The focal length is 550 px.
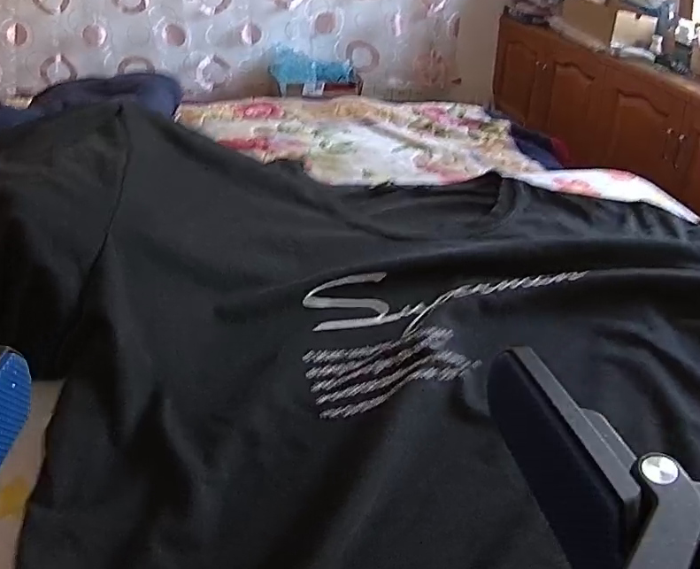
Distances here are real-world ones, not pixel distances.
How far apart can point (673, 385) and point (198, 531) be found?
0.276 m

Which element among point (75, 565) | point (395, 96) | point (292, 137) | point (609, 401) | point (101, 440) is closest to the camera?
point (75, 565)

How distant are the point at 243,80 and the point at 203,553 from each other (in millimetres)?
2040

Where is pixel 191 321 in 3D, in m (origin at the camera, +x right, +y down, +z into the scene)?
(-0.087, 0.022, 0.296)

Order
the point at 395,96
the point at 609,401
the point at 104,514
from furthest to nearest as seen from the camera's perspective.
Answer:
the point at 395,96, the point at 609,401, the point at 104,514

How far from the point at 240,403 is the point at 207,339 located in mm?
49

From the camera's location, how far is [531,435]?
0.098 m

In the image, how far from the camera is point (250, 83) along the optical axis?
2006 mm

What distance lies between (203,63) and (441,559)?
2.041 meters

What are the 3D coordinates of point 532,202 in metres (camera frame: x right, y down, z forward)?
(0.168, -0.070, 0.480)

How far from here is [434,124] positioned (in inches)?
56.28

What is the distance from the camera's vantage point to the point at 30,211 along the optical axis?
0.776ft

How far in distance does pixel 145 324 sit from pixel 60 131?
14.2 cm

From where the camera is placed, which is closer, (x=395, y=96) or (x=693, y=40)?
(x=693, y=40)

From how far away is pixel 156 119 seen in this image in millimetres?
358

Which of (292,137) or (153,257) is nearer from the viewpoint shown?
(153,257)

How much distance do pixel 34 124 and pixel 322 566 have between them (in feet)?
1.001

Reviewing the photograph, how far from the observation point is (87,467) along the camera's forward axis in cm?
21.2

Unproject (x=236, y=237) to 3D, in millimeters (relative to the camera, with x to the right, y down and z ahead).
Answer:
(-74, -30, 353)

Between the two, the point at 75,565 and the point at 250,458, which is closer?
the point at 75,565

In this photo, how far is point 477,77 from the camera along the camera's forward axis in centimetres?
223.8

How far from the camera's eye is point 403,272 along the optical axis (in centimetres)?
36.9

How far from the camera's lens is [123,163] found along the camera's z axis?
0.998 ft
